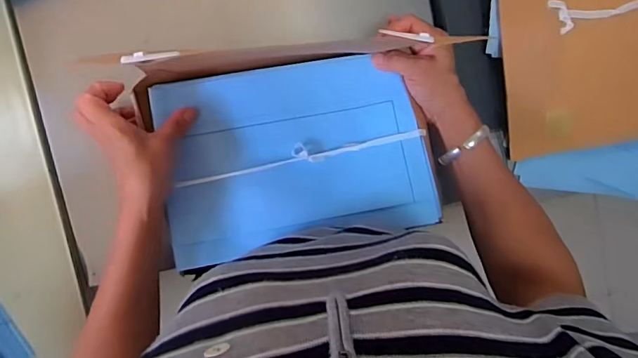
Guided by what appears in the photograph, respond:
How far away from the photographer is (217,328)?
33.3cm

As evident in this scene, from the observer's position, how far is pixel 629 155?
0.61 meters

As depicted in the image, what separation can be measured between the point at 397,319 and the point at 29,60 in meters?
0.52

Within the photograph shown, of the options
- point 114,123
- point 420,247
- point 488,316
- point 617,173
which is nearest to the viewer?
point 488,316

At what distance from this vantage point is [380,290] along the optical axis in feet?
1.13

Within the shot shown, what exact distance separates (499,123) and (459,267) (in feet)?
0.93

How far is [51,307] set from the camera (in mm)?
571

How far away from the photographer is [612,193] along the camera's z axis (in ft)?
2.03

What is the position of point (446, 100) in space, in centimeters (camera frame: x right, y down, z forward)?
(14.4, -8.9, 52.7)

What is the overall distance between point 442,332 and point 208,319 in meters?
0.17

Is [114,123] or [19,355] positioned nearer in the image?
[114,123]

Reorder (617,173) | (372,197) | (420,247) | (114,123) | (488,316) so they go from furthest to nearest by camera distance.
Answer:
1. (617,173)
2. (372,197)
3. (114,123)
4. (420,247)
5. (488,316)

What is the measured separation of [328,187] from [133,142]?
221 millimetres

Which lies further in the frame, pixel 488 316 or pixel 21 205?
pixel 21 205

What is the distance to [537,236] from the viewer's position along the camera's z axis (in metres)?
0.47

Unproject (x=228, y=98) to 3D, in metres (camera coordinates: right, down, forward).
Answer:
(-0.108, -0.096, 0.558)

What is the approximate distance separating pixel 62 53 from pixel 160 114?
0.545 feet

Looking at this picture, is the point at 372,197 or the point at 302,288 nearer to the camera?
the point at 302,288

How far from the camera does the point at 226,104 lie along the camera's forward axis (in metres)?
0.56

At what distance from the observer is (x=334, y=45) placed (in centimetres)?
54.4

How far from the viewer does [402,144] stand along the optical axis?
537 millimetres

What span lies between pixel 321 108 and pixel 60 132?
325 mm

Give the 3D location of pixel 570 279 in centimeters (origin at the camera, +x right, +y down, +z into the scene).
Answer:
(25.0, 10.0, 46.3)
